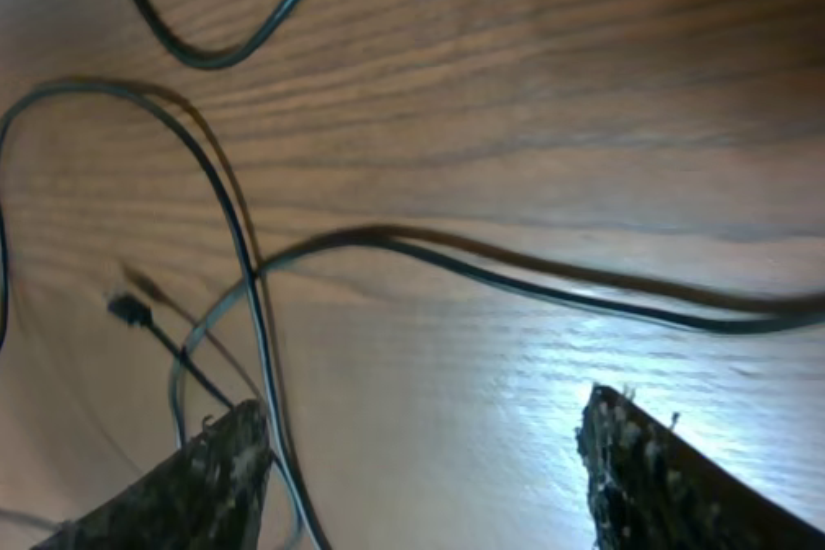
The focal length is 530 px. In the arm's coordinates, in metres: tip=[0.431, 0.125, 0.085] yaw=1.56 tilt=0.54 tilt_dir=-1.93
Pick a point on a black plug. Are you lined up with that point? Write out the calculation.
Black plug: at (133, 312)
Where the gripper would land: (550, 298)
Offset right in the image ~ -0.229 m
Offset up in the image ~ -0.047 m
Image right, in the arm's axes = (cos(yaw), sin(yaw)) = (cos(1.56), sin(1.56)) = (0.011, 1.000)
Image up, in the arm's axes = (-sin(yaw), cos(yaw)) = (-1.000, 0.011)
Move = offset right * image right + offset up * image up = -0.229 * (0.011, 1.000) + (-0.047) * (-1.000, 0.011) = (0.044, -0.230) m
New position = tip + move = (0.431, 0.125) + (0.044, -0.230) = (0.475, -0.105) m
Distance to move = sqrt(0.044**2 + (-0.230)**2) = 0.234 m
Lined up (within 0.02 m)? 0.234 >= 0.02, so no
